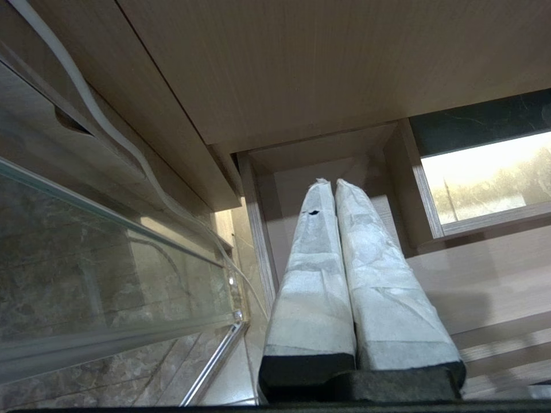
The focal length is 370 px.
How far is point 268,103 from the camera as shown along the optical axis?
1.326 ft

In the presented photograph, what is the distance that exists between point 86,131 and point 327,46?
21.3cm

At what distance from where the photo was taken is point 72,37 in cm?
26.4

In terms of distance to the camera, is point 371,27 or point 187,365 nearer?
point 371,27

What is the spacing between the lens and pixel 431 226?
546mm

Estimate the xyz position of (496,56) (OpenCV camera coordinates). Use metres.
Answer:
(0.250, -0.170, 0.407)

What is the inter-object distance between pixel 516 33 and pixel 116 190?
17.40 inches

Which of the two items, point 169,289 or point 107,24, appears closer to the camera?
point 107,24

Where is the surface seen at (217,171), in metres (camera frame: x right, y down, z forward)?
(-0.086, -0.050, 0.558)

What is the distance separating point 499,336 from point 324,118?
1.346 feet

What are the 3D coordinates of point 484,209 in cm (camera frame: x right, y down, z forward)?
(40.2, 0.6, 69.3)

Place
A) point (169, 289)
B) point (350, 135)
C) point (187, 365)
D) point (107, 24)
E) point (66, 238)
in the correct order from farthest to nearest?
point (187, 365)
point (350, 135)
point (169, 289)
point (66, 238)
point (107, 24)

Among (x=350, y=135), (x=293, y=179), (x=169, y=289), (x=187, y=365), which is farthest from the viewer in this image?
(x=187, y=365)

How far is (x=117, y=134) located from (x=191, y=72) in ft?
0.284

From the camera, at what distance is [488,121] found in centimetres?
75.1

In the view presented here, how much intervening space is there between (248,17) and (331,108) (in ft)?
0.639

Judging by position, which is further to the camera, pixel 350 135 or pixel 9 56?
pixel 350 135

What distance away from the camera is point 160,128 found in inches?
16.03

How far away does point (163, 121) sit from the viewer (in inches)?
15.59

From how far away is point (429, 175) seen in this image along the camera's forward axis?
72.1 centimetres

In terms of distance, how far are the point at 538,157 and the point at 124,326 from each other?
0.794 metres

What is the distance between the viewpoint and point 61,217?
11.78 inches

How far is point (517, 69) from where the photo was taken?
0.448 m
